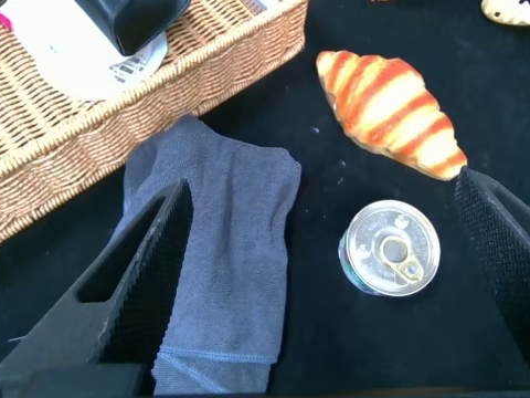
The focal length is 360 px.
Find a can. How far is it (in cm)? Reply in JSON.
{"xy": [388, 248], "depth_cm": 24.6}
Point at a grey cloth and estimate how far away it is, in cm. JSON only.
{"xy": [219, 349], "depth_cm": 23.3}
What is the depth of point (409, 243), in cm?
24.8
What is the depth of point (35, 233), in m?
0.256
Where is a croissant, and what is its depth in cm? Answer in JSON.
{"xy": [393, 121], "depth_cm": 28.0}
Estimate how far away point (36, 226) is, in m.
0.258
